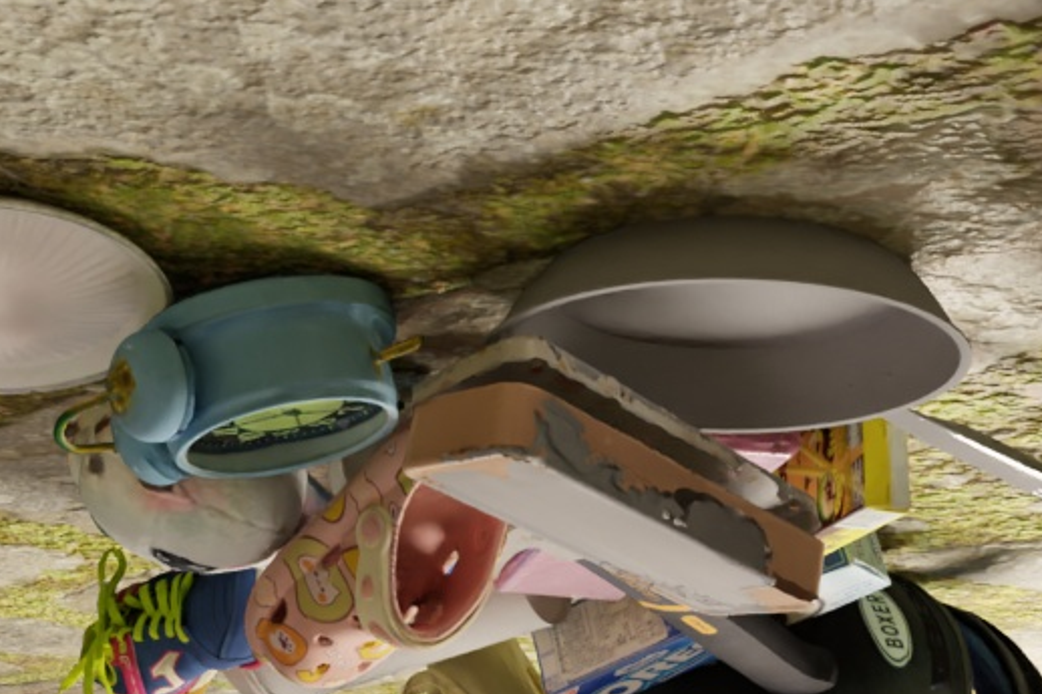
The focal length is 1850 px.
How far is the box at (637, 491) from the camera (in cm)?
81.4
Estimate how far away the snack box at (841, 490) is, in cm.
97.2
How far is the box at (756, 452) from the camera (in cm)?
101.2
